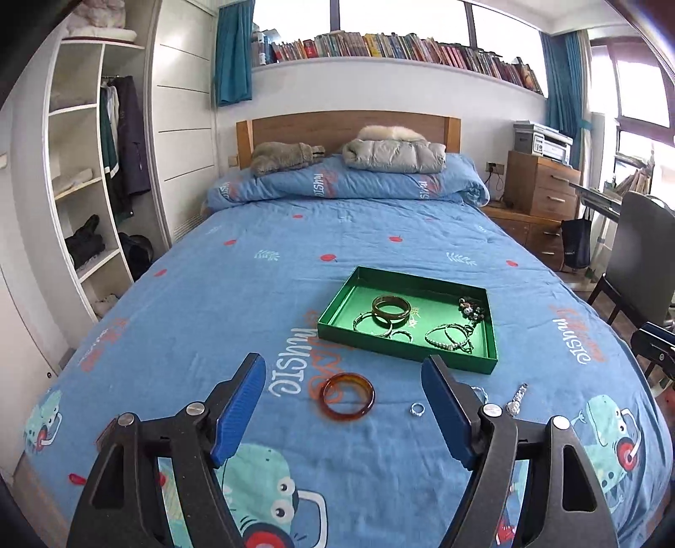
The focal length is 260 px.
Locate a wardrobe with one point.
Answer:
(85, 190)

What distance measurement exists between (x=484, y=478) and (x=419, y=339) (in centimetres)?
39.9

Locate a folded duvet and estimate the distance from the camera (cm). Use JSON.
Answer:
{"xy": [350, 186], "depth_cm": 124.1}

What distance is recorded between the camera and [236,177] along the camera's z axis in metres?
1.293

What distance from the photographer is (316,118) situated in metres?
1.468

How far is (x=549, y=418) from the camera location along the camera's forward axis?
260 millimetres

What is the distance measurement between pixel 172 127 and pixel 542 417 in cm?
190.7

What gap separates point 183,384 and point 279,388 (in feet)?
0.562

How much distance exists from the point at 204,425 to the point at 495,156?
2162 millimetres

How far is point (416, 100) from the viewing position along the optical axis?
1390mm

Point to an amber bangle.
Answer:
(348, 396)

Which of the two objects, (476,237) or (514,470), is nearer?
(514,470)

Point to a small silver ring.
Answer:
[417, 409]

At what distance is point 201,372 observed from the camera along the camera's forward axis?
0.371 m

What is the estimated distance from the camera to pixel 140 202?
1105 mm

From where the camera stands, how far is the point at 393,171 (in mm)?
1227

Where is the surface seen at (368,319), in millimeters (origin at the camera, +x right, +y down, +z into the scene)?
(46, 60, 481)

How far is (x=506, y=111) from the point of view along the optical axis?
1330mm

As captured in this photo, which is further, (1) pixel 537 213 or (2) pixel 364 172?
(1) pixel 537 213

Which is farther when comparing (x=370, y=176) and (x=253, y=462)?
(x=370, y=176)

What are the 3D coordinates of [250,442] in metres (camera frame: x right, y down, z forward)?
(-0.121, 0.202, 0.278)

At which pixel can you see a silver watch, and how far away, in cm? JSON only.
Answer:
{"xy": [518, 399], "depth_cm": 30.0}

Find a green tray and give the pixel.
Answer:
(338, 327)
